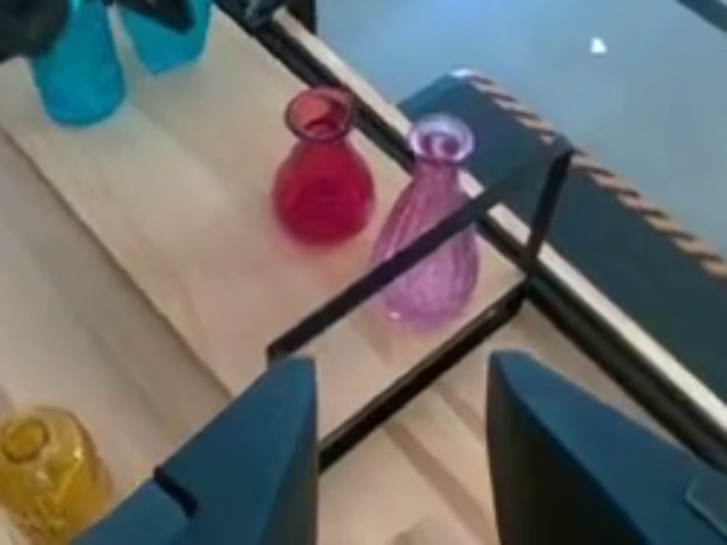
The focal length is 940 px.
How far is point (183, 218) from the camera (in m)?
0.649
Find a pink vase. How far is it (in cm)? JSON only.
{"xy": [424, 300], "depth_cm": 57.4}
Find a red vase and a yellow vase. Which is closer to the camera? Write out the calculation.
Red vase: pixel (320, 184), depth: about 59.0 cm
Yellow vase: pixel (44, 468), depth: about 49.7 cm
Comparison: 49.7 < 59.0
Closer: yellow vase
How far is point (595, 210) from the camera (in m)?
1.752
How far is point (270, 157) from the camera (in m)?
0.679
